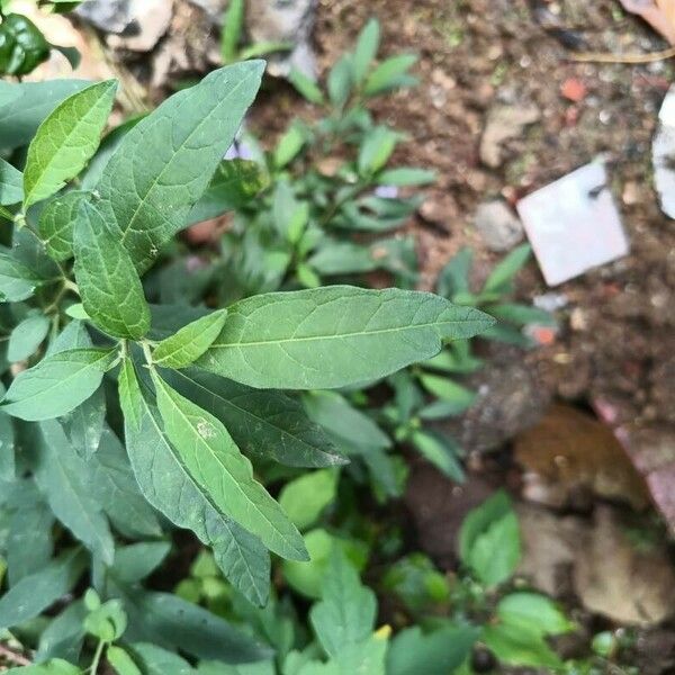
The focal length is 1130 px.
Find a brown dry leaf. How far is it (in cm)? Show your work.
Pixel: (576, 460)
Edges: (516, 439), (647, 491)
Apparent span = sqrt((647 - 516)^2 + (491 - 439)^2) = 141 px
Real span ≈ 7.1 cm
Depth = focal length * real span / apparent span = 1130 * 7.1 / 141 = 56.9 cm
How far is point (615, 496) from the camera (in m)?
0.564
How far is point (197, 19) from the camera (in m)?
0.525
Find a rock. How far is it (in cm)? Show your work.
Pixel: (500, 402)
Edges: (465, 449), (529, 366)
Apparent span = sqrt((529 - 465)^2 + (449 - 366)^2) = 105 px
Real span ≈ 5.1 cm
Depth = focal length * real span / apparent span = 1130 * 5.1 / 105 = 54.9 cm
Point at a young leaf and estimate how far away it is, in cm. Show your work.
Pixel: (334, 335)
Edges: (197, 362), (492, 320)
Apparent span = sqrt((492 - 197)^2 + (362 - 320)^2) = 298 px
Real span ≈ 8.6 cm
Depth = focal length * real span / apparent span = 1130 * 8.6 / 298 = 32.6 cm
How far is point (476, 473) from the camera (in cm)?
58.8
